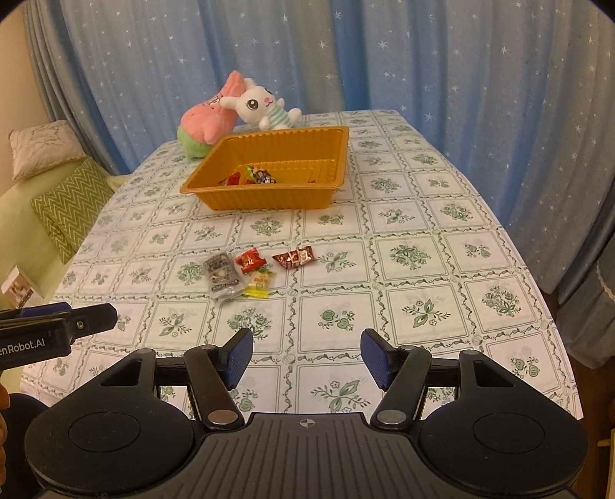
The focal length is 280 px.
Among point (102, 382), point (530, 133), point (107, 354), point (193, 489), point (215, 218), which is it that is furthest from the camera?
point (530, 133)

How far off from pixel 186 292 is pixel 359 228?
259 millimetres

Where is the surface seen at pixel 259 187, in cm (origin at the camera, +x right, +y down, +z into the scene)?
(-6.8, -11.4, 40.6)

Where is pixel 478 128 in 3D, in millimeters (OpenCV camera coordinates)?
(570, -454, 750)

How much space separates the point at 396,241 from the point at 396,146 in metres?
0.310

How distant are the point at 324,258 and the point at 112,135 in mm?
1447

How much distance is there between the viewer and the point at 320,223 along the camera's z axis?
1.396ft

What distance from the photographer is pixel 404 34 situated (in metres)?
0.600

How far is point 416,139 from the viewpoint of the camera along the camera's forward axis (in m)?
0.592

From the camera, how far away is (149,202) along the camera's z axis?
21.85 inches

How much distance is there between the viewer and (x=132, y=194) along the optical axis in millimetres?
602

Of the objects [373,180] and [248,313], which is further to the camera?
[373,180]

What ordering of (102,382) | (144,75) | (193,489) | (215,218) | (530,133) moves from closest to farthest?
(193,489)
(102,382)
(215,218)
(530,133)
(144,75)

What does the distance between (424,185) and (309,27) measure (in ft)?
1.955

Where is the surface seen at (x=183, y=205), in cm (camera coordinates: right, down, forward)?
(-24.1, -11.9, 52.3)

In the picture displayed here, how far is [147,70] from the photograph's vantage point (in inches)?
32.90

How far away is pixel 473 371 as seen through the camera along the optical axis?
70 mm

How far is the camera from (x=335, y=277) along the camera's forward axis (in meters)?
0.350

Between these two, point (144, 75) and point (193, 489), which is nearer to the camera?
point (193, 489)

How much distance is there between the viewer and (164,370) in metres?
0.081

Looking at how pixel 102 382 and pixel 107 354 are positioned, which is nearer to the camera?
pixel 102 382

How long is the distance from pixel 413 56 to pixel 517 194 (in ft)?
2.211

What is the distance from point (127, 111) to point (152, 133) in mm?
200
